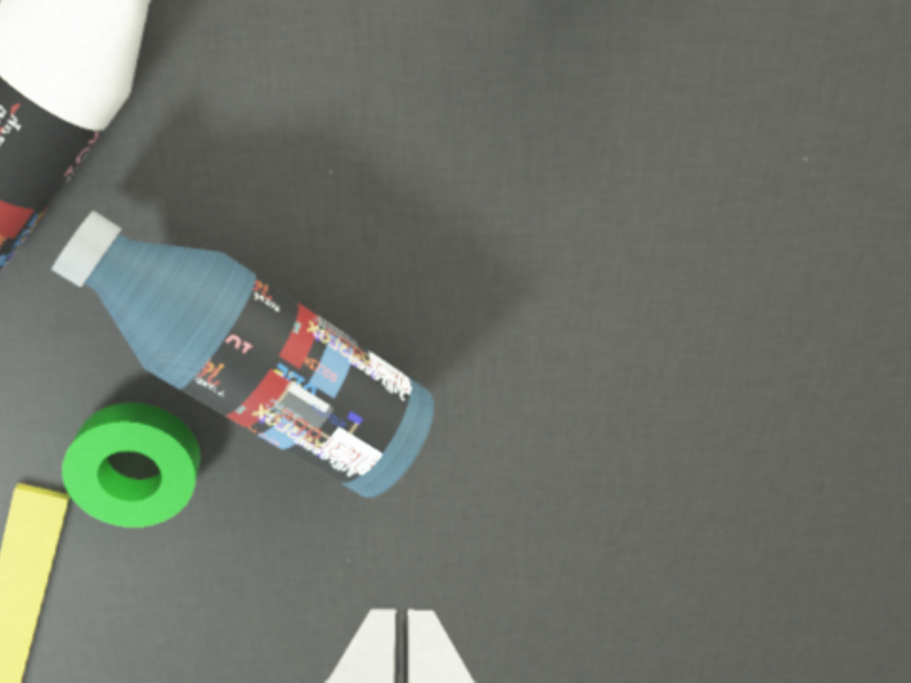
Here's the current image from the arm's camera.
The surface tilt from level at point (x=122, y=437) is 0 deg.
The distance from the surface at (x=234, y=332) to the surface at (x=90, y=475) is 0.13 meters.
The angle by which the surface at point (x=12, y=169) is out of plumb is 65 deg.
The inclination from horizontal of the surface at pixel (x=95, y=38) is 32 deg.
